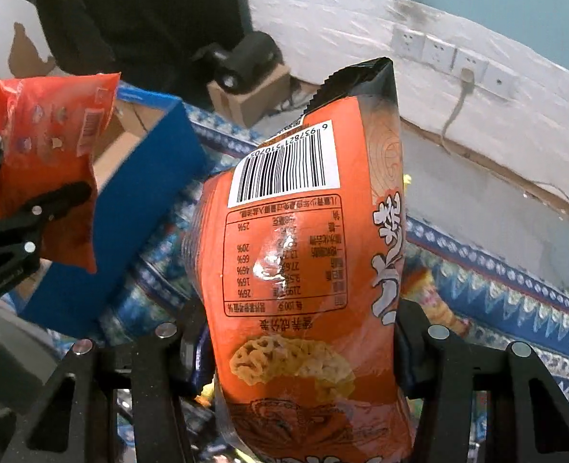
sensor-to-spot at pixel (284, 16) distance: 73.0 cm.
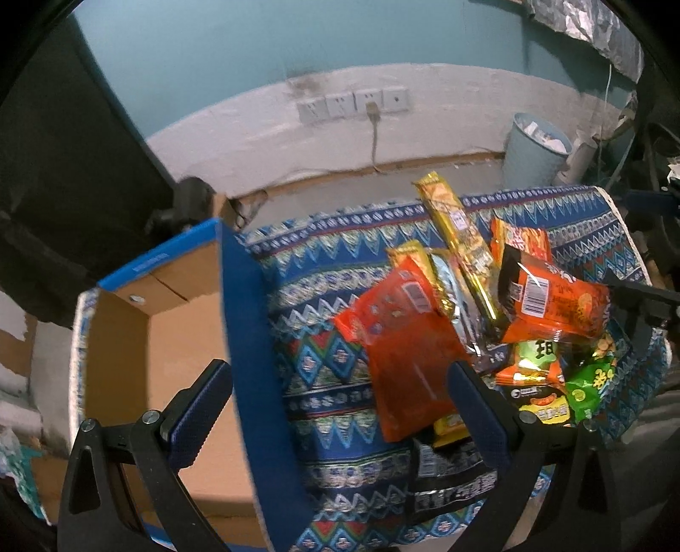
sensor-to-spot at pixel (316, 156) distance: 79.8 cm.
